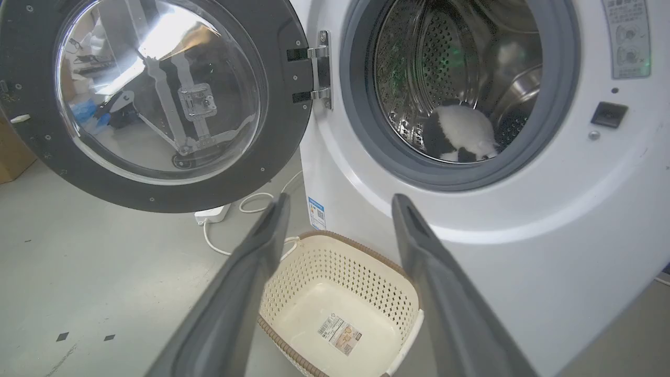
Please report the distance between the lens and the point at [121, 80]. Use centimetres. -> 34.8 centimeters
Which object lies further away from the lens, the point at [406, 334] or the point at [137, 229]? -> The point at [137, 229]
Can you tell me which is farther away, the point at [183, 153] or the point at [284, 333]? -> The point at [284, 333]
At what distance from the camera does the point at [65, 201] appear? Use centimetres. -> 106.0 centimeters
